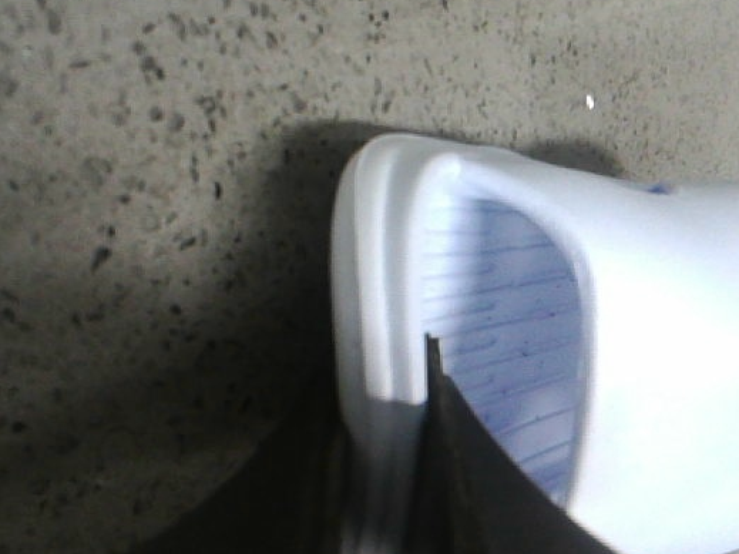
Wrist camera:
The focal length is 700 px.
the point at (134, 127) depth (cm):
10.3
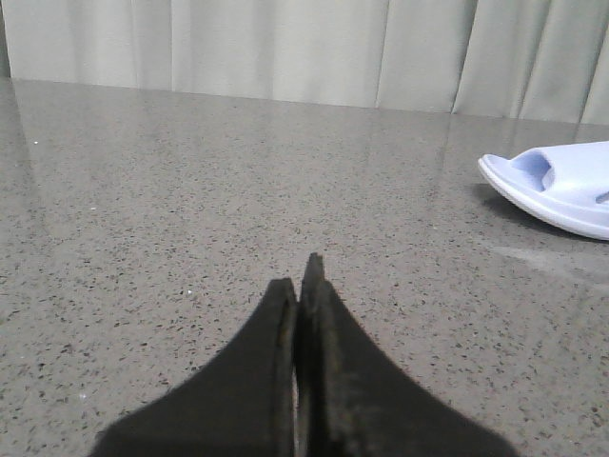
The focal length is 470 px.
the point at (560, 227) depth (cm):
35.1
